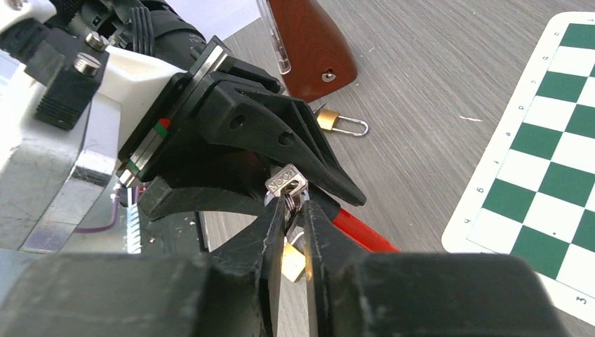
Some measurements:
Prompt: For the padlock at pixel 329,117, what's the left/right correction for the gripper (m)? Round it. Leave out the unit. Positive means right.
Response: +0.04

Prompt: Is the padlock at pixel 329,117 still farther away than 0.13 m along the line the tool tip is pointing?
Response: yes

